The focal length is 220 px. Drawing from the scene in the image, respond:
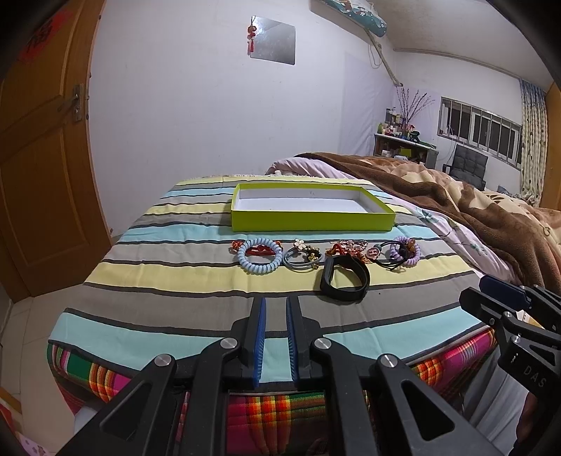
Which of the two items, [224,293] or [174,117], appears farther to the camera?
[174,117]

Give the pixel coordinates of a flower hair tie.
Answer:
[302, 261]

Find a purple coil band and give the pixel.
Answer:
(407,253)

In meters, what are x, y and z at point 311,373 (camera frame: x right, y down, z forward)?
(0.012, 0.046, 0.068)

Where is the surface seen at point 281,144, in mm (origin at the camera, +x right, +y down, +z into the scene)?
(23, -800, 1582)

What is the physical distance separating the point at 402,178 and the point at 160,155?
135.5 centimetres

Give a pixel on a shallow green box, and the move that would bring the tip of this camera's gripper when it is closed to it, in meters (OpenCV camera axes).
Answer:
(312,219), offset (0.053, -0.074, 0.195)

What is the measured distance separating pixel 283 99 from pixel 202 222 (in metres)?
1.506

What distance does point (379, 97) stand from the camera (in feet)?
6.400

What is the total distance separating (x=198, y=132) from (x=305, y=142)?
0.920 metres

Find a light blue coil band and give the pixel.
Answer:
[258,260]

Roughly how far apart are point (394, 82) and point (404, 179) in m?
2.401

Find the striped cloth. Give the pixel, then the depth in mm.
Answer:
(196, 281), 228 mm

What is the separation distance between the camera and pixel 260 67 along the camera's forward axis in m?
1.142

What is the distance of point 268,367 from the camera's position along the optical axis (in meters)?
0.146

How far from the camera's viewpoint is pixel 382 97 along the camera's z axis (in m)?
1.966

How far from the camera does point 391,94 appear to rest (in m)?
2.036

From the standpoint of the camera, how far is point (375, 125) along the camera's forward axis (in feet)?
7.004

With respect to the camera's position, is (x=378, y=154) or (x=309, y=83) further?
(x=378, y=154)

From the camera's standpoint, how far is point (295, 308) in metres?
0.105

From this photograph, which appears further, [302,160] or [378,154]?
[378,154]

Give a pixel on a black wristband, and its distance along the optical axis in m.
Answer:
(345,282), 0.236 m

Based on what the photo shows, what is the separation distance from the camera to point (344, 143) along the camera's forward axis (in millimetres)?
1980
